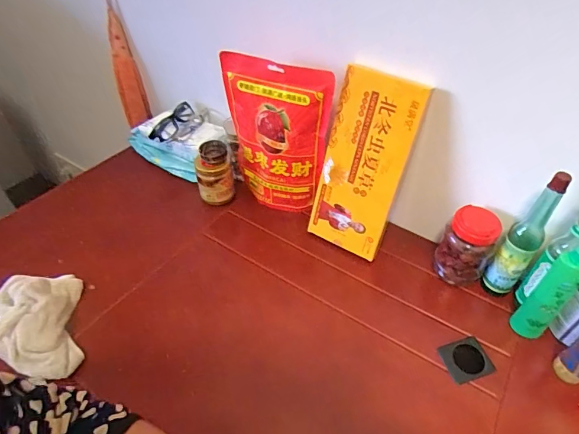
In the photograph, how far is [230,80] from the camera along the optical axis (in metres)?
0.658

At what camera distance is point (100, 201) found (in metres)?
0.843

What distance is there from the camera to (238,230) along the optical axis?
74.0 centimetres

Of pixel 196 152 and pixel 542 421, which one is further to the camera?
pixel 196 152

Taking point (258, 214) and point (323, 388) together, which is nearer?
point (323, 388)

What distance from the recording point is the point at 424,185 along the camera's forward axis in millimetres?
679

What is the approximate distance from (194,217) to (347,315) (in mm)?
362

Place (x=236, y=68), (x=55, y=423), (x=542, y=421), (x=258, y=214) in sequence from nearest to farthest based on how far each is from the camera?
1. (x=55, y=423)
2. (x=542, y=421)
3. (x=236, y=68)
4. (x=258, y=214)

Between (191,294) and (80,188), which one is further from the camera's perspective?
(80,188)

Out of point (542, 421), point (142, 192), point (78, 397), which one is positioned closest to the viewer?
point (78, 397)

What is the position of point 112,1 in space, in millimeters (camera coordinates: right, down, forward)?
(-378, -464, 874)

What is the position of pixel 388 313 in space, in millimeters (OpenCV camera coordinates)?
(157, 153, 601)

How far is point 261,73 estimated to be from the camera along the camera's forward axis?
0.630m

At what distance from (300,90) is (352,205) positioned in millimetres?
205

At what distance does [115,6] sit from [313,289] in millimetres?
737

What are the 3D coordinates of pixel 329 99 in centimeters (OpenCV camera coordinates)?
(6.3, -18.6, 60.8)

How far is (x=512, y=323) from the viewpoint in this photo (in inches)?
22.50

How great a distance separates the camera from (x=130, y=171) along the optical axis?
0.884m

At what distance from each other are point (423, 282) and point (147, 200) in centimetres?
57.4

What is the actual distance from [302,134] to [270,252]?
0.701 feet

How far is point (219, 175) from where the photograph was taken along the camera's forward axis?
728 mm

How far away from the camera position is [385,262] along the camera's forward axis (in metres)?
0.677

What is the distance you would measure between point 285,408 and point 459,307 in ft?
1.072
